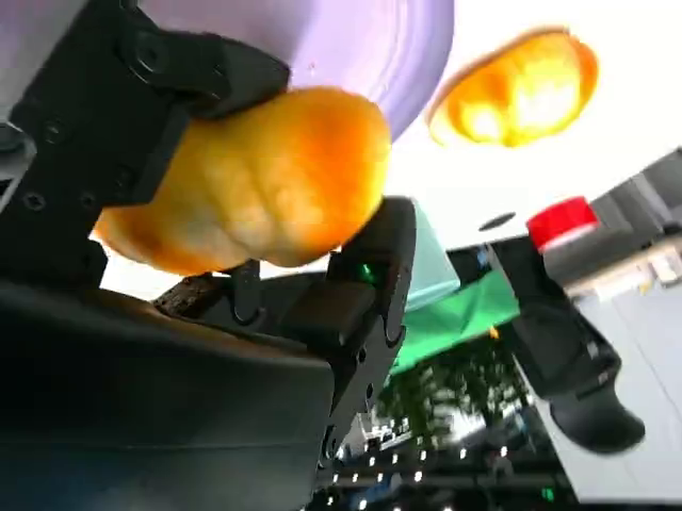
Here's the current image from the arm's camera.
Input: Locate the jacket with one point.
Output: I can't tell, because I don't see any jacket.
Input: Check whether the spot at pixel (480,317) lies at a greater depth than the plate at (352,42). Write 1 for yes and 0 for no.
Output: 1
